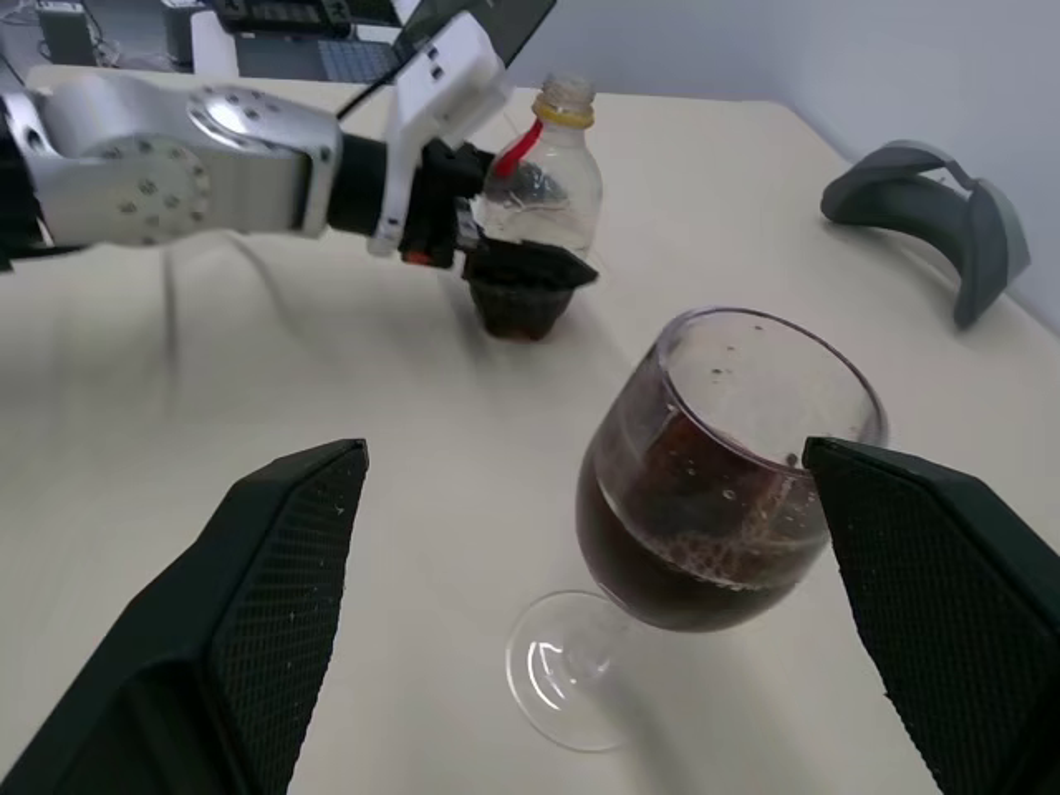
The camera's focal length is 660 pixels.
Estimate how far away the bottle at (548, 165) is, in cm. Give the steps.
Actual size: about 8.2 cm
Edge pixels: (532, 241), (569, 76)
Size in pixels = sqrt((569 - 532)^2 + (241 - 76)^2) = 169 px
Distance from the camera = focal length * actual size / size in pixels = 660 * 8.2 / 169 = 32.0 cm
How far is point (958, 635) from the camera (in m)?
0.069
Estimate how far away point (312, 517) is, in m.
0.080
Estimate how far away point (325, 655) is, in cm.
8.3
